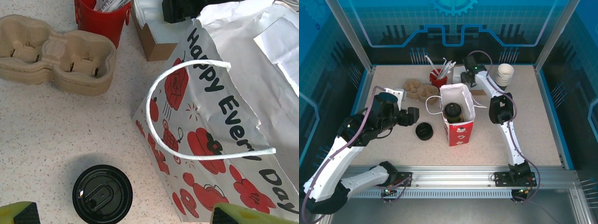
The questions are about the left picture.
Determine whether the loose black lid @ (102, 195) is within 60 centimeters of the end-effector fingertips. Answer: Yes.
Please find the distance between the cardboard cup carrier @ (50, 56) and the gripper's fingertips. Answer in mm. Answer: About 349 millimeters.
